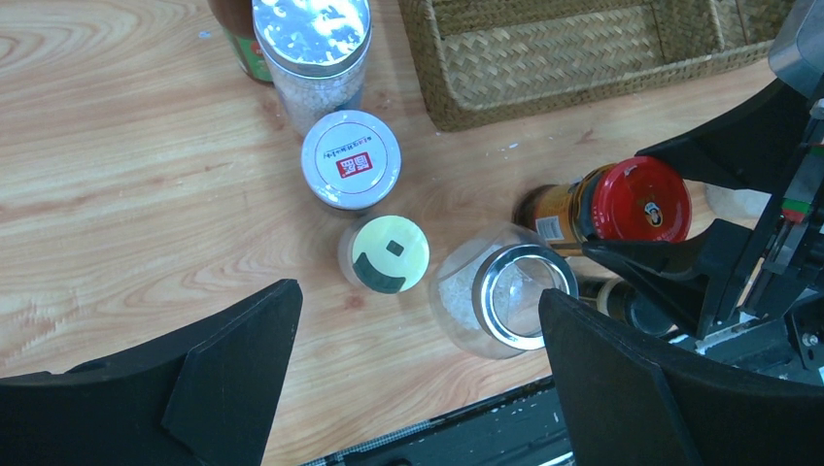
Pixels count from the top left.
Question: How far is the silver-lidded jar at x=313, y=33 from my fingertips? No need to be exact.
Answer: 14 cm

Question: How far is the woven tray at x=516, y=57 from my fingertips? No need to be exact.
Answer: 31 cm

